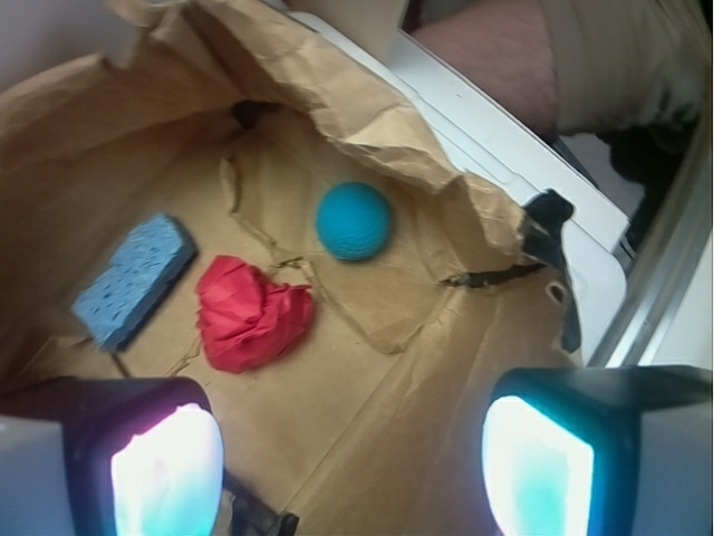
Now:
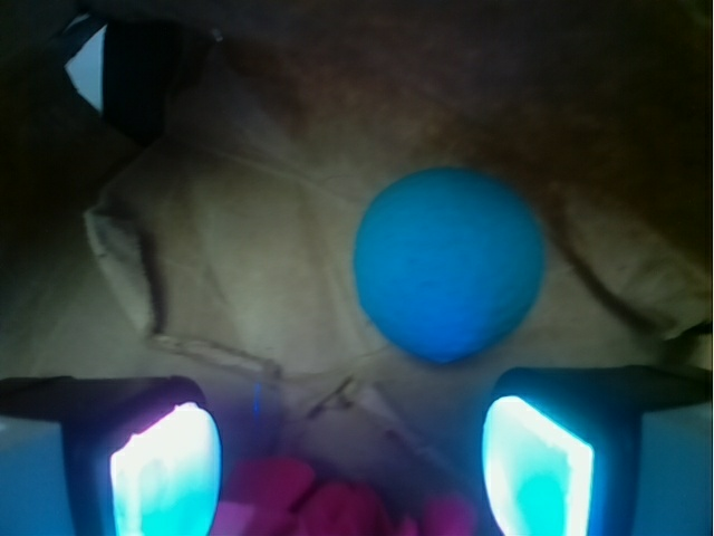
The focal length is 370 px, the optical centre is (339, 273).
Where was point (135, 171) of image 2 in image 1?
[239, 141]
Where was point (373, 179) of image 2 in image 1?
[342, 177]
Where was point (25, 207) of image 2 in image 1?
[187, 141]
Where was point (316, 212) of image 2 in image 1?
[311, 184]
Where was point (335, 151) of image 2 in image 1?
[328, 159]
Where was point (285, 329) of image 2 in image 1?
[282, 229]
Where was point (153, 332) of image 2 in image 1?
[232, 211]
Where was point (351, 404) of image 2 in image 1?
[299, 267]
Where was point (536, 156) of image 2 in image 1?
[410, 191]
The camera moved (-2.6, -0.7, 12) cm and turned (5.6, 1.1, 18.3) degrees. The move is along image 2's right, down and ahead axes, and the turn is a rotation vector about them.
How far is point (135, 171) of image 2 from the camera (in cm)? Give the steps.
Match in image 1: (239, 141)
Lens distortion: small
Without the rotation = (239, 141) rotated by (-5.6, -1.1, -18.3) degrees = (204, 217)
Disparity in x = 204 - 135 = 69 px
Pixels from centre = 204 - 339 = -135 px
Depth = (focal length * move right - pixels from centre * move ahead) / disparity = (370 * (-2.6) - (-135) * 12) / 69 = (-962 - (-1620)) / 69 = 658 / 69 = 9.5 cm
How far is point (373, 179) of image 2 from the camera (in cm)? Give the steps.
Match in image 1: (342, 177)
Lens distortion: small
Without the rotation = (342, 177) rotated by (-5.6, -1.1, -18.3) degrees = (311, 219)
Disparity in x = 311 - 373 = -62 px
Pixels from centre = 311 - 339 = -28 px
Depth = (focal length * move right - pixels from centre * move ahead) / disparity = (370 * (-2.6) - (-28) * 12) / (-62) = (-962 - (-336)) / (-62) = -626 / (-62) = 10.1 cm
